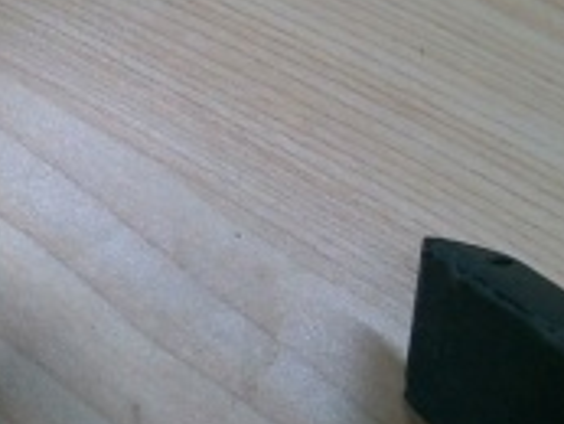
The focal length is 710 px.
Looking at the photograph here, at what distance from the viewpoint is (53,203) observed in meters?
0.116

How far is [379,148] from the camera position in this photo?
0.439 ft

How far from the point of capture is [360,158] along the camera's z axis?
0.433ft

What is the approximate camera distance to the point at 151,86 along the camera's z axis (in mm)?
133

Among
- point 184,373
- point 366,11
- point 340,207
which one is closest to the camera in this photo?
point 184,373

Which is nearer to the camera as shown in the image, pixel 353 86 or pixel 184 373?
pixel 184 373

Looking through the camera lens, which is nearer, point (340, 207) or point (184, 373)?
point (184, 373)

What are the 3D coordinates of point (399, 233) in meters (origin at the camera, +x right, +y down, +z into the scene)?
(0.019, 0.004, 0.125)

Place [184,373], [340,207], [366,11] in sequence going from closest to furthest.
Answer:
[184,373] → [340,207] → [366,11]

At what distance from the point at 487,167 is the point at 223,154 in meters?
0.046

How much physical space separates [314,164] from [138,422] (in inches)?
2.18

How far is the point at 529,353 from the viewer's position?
7.5 cm

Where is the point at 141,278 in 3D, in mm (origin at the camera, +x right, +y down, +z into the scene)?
(-22, 11, 112)

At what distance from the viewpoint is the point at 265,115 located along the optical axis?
13.4 centimetres

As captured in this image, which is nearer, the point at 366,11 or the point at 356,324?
the point at 356,324

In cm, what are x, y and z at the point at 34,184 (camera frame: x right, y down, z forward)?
(-4.3, -0.5, 11.7)

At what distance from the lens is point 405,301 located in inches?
4.64

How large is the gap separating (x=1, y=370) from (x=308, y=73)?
8.0cm

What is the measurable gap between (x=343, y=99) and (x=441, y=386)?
0.219 ft

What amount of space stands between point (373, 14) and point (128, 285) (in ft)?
0.259

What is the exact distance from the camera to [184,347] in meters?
0.107

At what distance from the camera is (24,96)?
12.7 cm

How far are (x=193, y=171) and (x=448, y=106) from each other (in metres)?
0.050
